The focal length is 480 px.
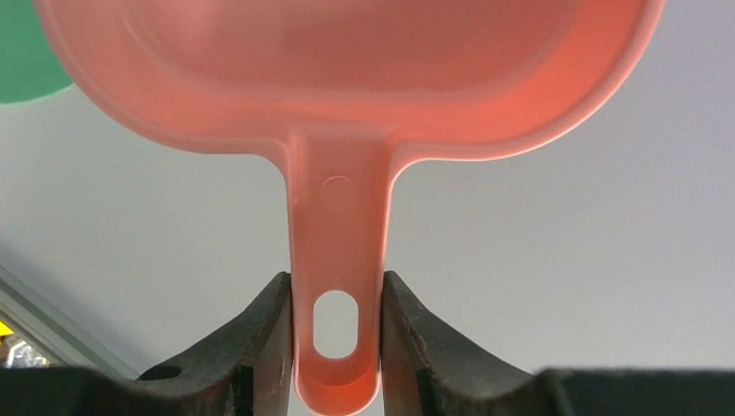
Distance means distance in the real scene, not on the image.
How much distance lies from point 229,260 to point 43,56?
20.5cm

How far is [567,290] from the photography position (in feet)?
0.92

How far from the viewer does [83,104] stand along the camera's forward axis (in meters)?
0.35

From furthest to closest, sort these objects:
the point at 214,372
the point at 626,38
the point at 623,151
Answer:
the point at 623,151 > the point at 626,38 > the point at 214,372

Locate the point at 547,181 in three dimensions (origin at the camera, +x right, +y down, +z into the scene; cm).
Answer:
(9.6, -1.4, 26.4)

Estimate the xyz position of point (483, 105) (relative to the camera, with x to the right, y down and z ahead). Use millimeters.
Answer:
(29, -26, 125)

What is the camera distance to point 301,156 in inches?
4.55

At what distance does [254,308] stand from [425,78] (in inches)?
3.02

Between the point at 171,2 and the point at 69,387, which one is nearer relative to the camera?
the point at 69,387

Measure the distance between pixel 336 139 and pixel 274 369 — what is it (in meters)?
0.05

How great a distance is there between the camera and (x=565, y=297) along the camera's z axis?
28.1 centimetres

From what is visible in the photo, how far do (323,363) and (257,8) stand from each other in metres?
0.10

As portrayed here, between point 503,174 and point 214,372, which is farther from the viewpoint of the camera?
point 503,174

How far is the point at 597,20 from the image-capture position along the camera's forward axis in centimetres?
11.5

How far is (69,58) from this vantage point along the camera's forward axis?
0.10 metres

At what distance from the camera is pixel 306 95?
128 millimetres

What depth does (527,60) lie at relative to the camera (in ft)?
0.42

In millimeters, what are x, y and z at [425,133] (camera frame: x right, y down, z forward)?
(14, -18, 116)

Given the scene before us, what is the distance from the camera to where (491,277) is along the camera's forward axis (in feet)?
0.96

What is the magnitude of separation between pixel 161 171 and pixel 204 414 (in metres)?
0.34

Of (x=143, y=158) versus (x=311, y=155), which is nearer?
(x=311, y=155)

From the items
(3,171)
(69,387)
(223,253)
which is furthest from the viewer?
(3,171)

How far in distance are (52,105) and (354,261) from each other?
0.36 meters
